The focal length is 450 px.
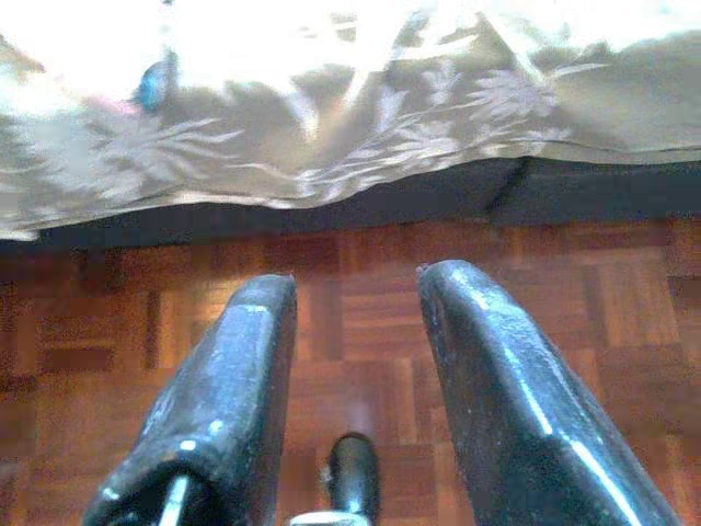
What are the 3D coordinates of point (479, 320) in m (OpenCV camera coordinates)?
(0.021, 0.010, 0.071)

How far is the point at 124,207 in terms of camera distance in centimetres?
55.7

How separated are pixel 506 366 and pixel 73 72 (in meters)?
0.439

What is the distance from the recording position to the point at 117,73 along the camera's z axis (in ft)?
1.212

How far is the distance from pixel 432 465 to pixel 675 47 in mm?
629

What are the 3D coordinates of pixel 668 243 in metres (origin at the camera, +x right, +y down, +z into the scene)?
(0.587, -0.027, 0.794)

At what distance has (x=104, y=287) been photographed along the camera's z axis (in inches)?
31.09

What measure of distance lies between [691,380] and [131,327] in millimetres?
964

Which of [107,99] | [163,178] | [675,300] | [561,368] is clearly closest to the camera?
[561,368]

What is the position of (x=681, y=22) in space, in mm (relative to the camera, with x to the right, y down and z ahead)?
(306, -216, 400)

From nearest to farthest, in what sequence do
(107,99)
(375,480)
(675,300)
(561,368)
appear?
(561,368) < (107,99) < (375,480) < (675,300)

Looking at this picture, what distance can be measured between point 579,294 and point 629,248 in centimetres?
13.1

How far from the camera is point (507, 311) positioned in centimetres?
7.2

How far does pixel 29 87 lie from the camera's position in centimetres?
38.5

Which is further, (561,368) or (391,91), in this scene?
(391,91)

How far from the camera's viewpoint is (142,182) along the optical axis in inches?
20.22

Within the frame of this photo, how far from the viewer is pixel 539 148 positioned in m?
0.523

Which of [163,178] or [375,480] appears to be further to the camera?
[375,480]

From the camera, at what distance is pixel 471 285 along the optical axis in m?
0.080

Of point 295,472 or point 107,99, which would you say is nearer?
point 107,99

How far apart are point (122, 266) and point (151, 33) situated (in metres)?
0.540

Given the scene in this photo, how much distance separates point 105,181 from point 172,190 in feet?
0.235

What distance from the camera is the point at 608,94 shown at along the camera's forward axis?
17.32 inches
